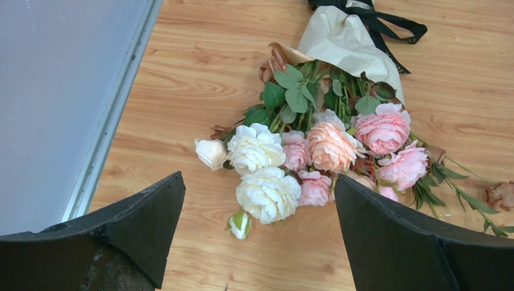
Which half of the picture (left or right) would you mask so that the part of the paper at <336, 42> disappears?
right
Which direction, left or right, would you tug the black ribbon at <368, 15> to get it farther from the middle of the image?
right
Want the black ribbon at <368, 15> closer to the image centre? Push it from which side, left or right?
right
